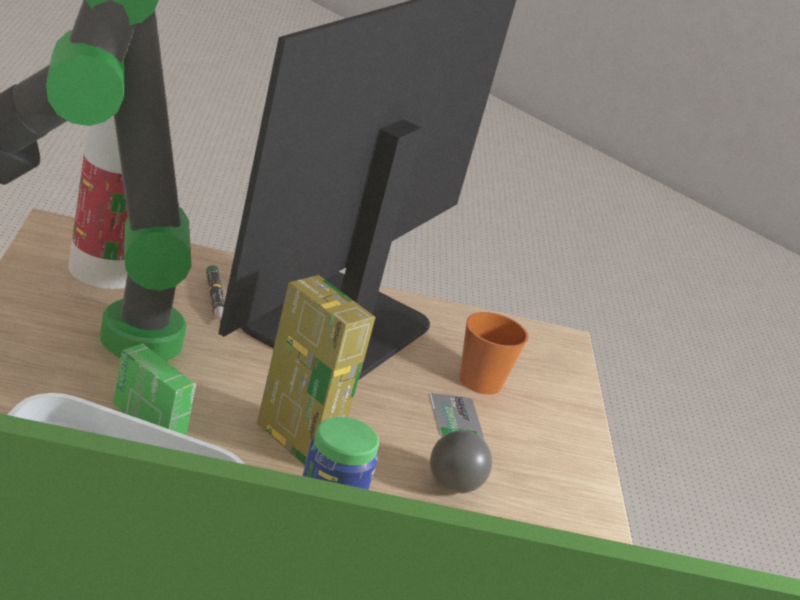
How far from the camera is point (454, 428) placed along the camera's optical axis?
1528 mm

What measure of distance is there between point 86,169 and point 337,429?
51.0cm

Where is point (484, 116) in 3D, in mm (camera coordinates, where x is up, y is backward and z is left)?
(666, -4824, -307)

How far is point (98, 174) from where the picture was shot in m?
1.541

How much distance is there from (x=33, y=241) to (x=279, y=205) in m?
0.443

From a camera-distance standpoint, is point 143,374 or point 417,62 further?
point 417,62

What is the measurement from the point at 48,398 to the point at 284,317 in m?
0.251

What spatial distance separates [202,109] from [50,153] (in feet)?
2.177

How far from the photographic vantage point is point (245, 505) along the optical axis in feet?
3.145

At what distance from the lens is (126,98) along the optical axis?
1347 millimetres

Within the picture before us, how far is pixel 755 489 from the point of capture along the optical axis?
10.173 ft

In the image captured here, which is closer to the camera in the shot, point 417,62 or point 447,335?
point 417,62

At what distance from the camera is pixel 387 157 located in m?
1.515

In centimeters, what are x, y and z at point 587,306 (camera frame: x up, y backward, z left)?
(-1.8, -370.7, -52.3)

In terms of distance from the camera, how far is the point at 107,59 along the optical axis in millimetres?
1266

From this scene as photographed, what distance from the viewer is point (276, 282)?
145.1 cm
